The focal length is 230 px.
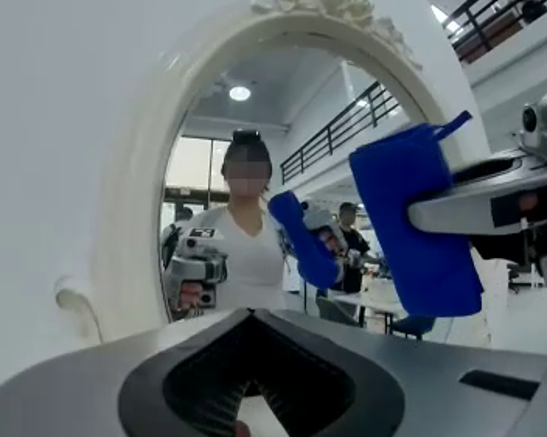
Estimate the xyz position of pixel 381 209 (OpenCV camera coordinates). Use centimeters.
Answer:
(8.0, -0.6, 16.9)

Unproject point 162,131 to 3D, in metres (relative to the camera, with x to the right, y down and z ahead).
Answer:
(-0.095, -0.075, 0.180)

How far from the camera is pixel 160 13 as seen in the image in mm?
197

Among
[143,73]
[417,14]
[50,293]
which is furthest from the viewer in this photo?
[417,14]

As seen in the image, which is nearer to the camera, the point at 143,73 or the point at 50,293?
the point at 50,293

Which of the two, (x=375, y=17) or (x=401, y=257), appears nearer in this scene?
(x=401, y=257)

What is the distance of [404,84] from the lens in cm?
34.1

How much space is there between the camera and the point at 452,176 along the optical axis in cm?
16.6

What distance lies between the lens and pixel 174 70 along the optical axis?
7.35 inches

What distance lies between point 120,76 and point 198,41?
90 millimetres

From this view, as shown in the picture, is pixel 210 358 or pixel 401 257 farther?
pixel 401 257

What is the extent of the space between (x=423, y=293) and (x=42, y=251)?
312 millimetres

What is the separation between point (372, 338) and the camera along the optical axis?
3.13 inches

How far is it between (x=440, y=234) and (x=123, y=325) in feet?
0.799

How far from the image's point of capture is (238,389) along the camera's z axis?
9.7cm

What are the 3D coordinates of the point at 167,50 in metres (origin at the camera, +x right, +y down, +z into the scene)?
(-0.106, -0.171, 0.189)

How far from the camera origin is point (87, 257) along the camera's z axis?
15.4 cm

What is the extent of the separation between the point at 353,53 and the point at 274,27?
0.499 ft

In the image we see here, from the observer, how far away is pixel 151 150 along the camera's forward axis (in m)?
0.175

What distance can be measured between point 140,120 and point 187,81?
0.196 ft

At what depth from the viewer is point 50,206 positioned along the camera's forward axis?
150 millimetres

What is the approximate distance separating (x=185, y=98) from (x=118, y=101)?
6.4 centimetres

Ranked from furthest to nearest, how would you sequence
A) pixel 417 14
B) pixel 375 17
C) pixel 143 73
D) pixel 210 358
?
pixel 417 14 > pixel 375 17 > pixel 143 73 > pixel 210 358
